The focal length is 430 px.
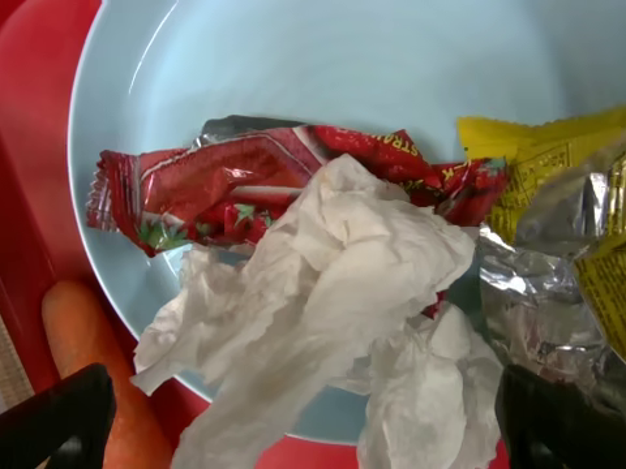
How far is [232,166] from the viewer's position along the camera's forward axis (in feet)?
0.40

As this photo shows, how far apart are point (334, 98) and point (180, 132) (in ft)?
0.18

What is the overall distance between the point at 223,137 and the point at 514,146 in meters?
0.09

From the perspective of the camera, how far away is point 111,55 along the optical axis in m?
0.13

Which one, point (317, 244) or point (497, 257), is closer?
point (317, 244)

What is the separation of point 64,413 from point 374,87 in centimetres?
12.7

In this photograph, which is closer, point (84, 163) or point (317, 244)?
point (317, 244)

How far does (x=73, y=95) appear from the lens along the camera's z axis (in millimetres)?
128

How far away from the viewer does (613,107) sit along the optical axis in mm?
133

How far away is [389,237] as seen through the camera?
9.5 centimetres

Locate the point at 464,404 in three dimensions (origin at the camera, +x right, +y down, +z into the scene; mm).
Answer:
(43, 49, 120)

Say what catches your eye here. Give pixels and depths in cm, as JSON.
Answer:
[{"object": "yellow wrapper", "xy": [621, 261], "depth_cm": 12.5}, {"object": "pale blue plate", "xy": [346, 65], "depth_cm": 14.4}, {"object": "red wrapper", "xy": [217, 183], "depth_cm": 12.2}, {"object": "crumpled tissue", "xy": [321, 287], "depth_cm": 9.6}]

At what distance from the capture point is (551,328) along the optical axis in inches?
5.10

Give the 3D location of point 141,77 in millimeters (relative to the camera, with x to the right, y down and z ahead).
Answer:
(-57, -53, 140)

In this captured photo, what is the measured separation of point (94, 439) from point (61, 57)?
130 millimetres

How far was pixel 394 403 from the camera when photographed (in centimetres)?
11.4

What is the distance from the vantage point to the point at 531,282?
13.7cm
